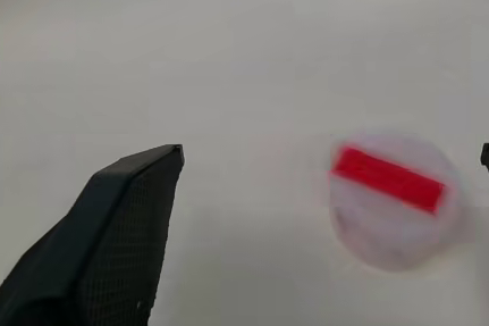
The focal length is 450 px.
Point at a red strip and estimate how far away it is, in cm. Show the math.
Position in the image: (360, 167)
Opposite edges: (339, 158), (439, 199)
Size in the image = √((439 − 339)² + (199 − 158)²) = 108 px
Real size ≈ 3.6 cm
Depth = focal length × real size ÷ size in the image = 450 × 3.6 ÷ 108 = 15.0 cm
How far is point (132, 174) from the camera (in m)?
0.075
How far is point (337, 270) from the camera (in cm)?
13.6
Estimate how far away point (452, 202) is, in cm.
14.7
